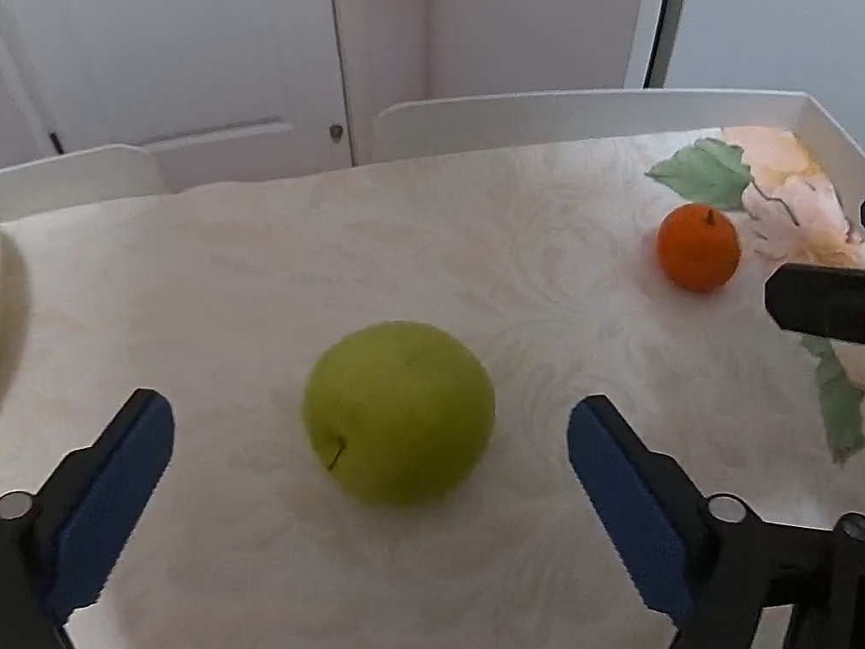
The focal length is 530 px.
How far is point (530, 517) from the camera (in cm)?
14.6
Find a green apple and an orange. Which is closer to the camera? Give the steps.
Green apple: at (398, 400), depth: about 12.8 cm
Orange: at (699, 241), depth: about 18.3 cm
Comparison: 12.8 < 18.3
Answer: green apple
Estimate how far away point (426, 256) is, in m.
0.219
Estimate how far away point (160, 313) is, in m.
0.208
